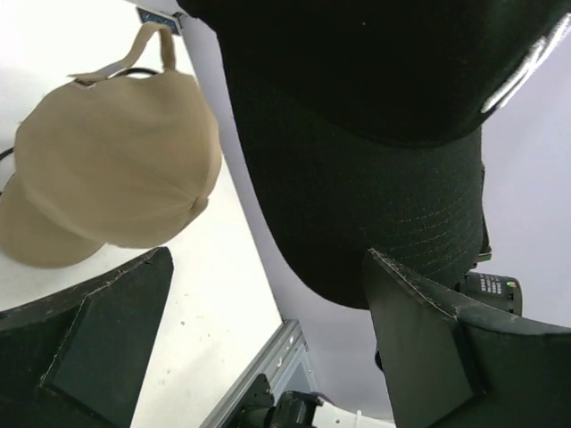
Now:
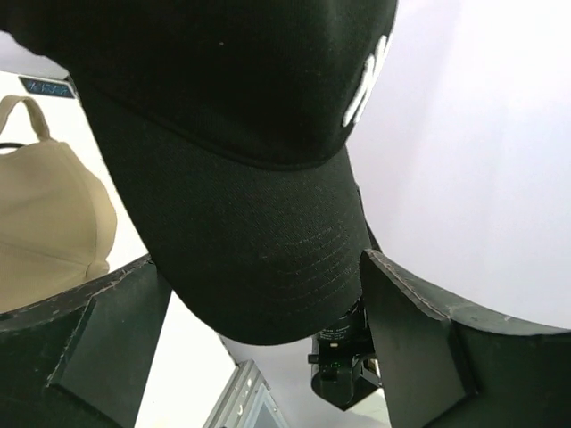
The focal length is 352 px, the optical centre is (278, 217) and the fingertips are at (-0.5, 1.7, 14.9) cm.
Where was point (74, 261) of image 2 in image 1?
[186, 191]
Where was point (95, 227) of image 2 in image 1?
[207, 163]
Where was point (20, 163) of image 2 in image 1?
[151, 89]
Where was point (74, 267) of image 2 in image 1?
[185, 197]
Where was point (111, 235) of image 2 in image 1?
[216, 174]
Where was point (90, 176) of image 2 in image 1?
[208, 113]
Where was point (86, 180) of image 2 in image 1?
[207, 115]
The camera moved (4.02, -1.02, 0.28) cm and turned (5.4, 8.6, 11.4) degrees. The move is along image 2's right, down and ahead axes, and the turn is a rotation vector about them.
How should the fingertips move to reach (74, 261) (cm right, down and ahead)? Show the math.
Same point in image 1: (186, 191)
Lens distortion: small
Without the rotation = (186, 191) rotated by (-5.4, -8.6, -11.4) degrees = (127, 249)
Shift in x = 127 - 74 = 53 px
Pixels from centre = 127 - 278 = -151 px
Depth = (focal length × move right - pixels from centre × move ahead) / shift = (352 × 4.02 - (-151) × 0.28) / 53 = (1415.04 - (-42.28)) / 53 = 1457.32 / 53 = 27.5 cm
Right of the camera ≈ -16.2 cm
Down from the camera ≈ 3.5 cm
Offset = (right, down, depth) - fingertips = (-16.2, 3.5, 27.5) - (-0.5, 1.7, 14.9) = (-15.7, 1.8, 12.6) cm
If I closed now, would that point be between the fingertips? no
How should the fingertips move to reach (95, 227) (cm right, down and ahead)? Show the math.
Same point in image 1: (207, 163)
Lens distortion: small
Without the rotation = (207, 163) rotated by (-5.4, -8.6, -11.4) degrees = (145, 216)
Shift in x = 145 - 95 = 50 px
Pixels from centre = 145 - 278 = -133 px
Depth = (focal length × move right - pixels from centre × move ahead) / shift = (352 × 4.02 - (-133) × 0.28) / 50 = (1415.04 - (-37.24)) / 50 = 1452.28 / 50 = 29.0 cm
Right of the camera = (x - centre x) × depth / focal length = (95 - 278) × 29.0 / 352 = -15.1 cm
Down from the camera = (y - centre y) × depth / focal length = (227 - 217) × 29.0 / 352 = 0.8 cm
Offset = (right, down, depth) - fingertips = (-15.1, 0.8, 29.0) - (-0.5, 1.7, 14.9) = (-14.6, -0.9, 14.1) cm
If I closed now, would that point be between the fingertips? no
